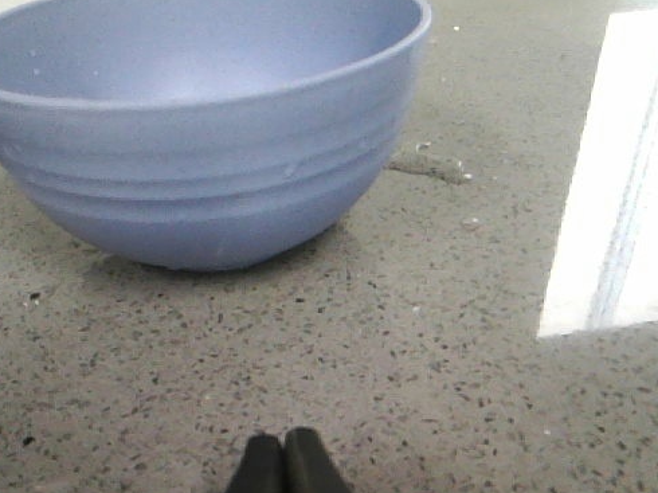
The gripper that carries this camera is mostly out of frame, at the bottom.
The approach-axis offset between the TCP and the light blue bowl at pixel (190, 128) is 61 mm.
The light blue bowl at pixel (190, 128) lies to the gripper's left.
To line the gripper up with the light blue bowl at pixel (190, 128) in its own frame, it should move 23 mm to the left and 55 mm up.
